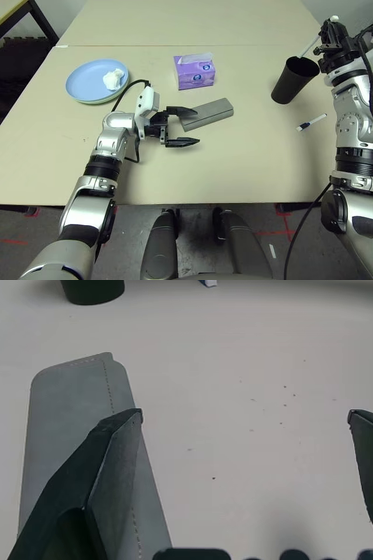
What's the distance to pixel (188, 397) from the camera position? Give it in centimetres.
around 24.6 cm
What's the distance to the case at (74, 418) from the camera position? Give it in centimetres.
around 20.0 cm
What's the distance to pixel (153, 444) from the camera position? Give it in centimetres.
around 21.8 cm
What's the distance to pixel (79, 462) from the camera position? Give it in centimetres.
around 9.7 cm
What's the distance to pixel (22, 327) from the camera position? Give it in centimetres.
around 34.4 cm
